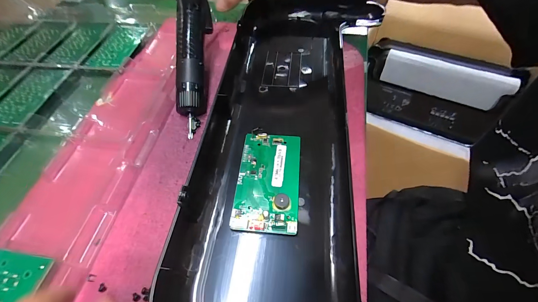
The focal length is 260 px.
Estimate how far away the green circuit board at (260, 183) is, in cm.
25.3
